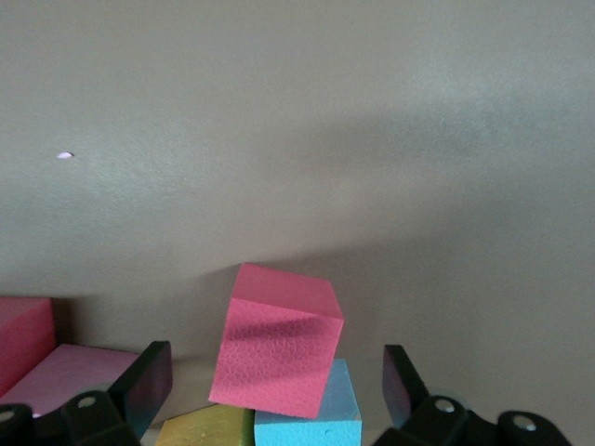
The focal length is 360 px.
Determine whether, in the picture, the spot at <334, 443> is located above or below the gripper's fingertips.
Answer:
The spot at <334, 443> appears below the gripper's fingertips in the picture.
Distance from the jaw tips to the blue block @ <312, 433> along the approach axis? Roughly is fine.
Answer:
3 cm or so.
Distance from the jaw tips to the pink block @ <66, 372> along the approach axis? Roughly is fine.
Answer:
5 cm or so.
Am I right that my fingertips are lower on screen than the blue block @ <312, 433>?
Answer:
No.
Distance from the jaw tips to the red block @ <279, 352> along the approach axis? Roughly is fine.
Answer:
2 cm or so.
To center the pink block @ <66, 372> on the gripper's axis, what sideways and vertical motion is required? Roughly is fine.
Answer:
Move the gripper 13 cm left and 3 cm down.
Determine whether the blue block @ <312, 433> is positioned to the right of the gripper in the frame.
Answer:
Yes.
